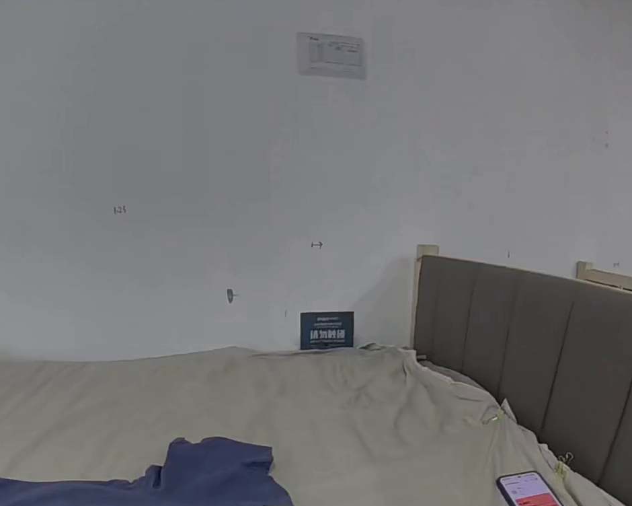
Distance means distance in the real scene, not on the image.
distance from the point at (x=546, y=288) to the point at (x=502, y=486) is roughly 0.350m
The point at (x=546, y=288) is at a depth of 0.619m.
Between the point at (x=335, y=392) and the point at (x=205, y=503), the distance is 0.448m.
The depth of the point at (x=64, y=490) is 0.385m.
